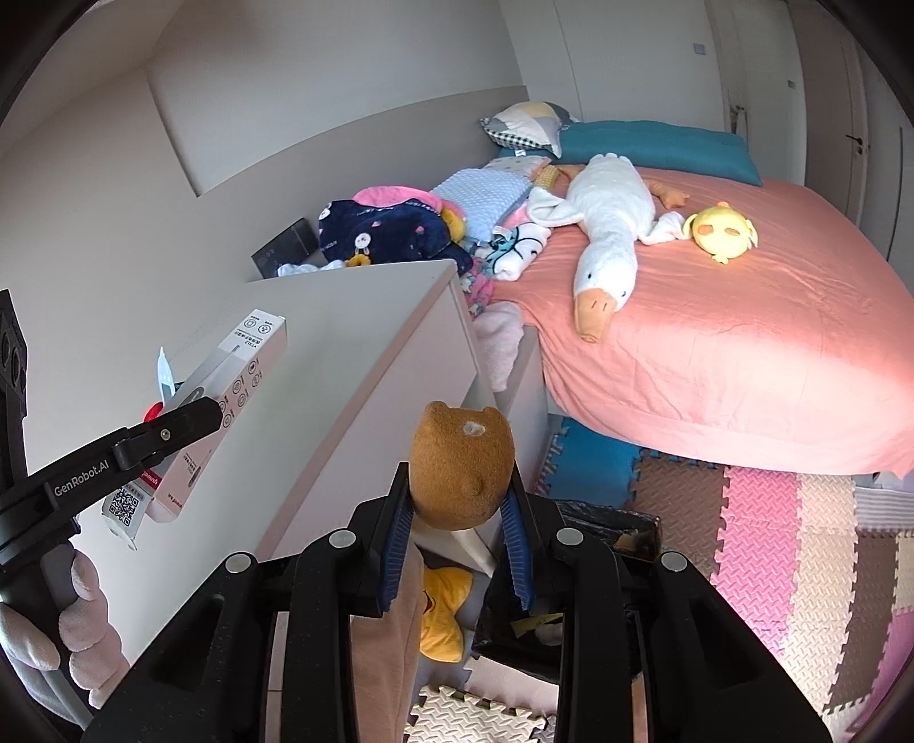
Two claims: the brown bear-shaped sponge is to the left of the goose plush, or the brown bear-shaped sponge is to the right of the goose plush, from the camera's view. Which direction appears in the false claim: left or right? right
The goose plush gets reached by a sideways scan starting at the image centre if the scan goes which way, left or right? right
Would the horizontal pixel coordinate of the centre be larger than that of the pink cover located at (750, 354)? no
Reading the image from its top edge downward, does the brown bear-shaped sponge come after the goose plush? yes
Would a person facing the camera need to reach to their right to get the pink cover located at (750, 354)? no
